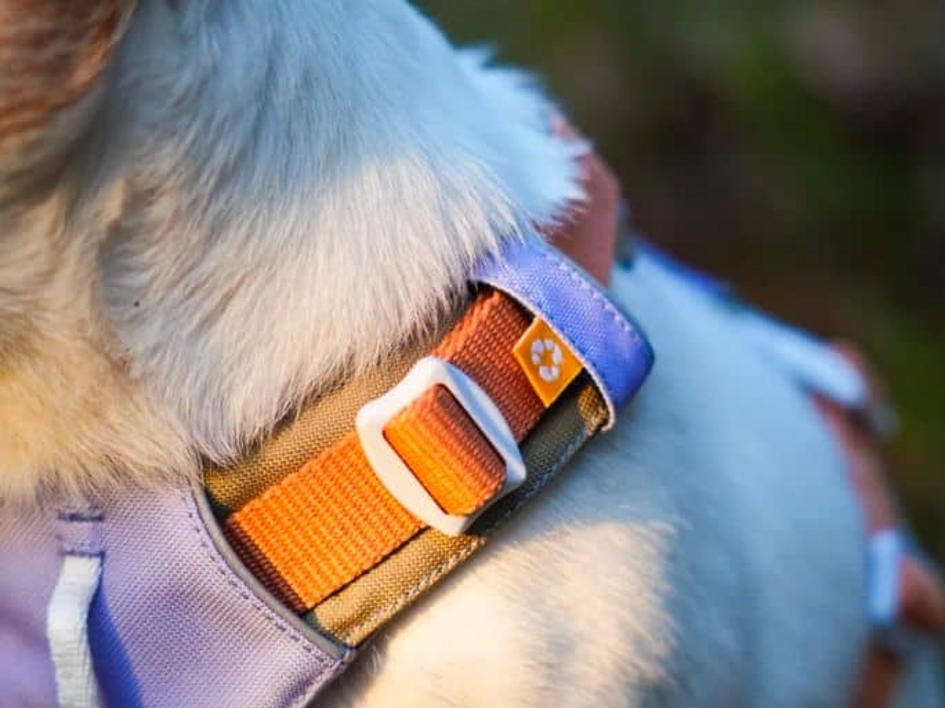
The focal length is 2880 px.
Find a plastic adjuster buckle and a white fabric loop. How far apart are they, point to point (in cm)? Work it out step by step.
Plastic adjuster buckle: pixel (397, 464), depth ~ 55.2 cm
White fabric loop: pixel (82, 664), depth ~ 56.9 cm
Gap in the image plane ~ 7.4 cm
Depth gap = 56.9 - 55.2 = 1.7 cm
Total distance = sqrt(gap in the image plane**2 + depth gap**2) = sqrt(7.4**2 + 1.7**2) = 7.6 cm
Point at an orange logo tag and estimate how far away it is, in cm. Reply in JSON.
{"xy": [546, 362], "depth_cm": 56.9}
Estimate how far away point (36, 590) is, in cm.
57.6
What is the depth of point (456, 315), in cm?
57.0
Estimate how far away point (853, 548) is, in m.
0.726
